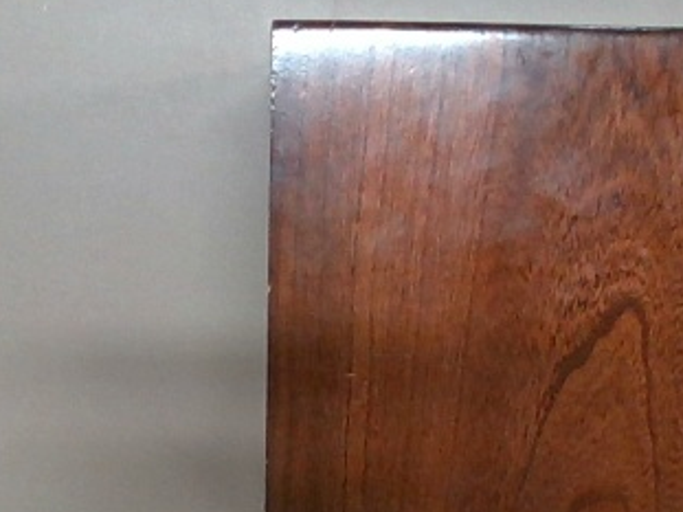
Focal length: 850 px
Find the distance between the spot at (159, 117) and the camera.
56.3 centimetres.
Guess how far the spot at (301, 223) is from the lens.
36.6 centimetres.
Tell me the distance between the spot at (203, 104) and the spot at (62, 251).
13.9 centimetres.
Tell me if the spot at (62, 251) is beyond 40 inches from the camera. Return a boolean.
False
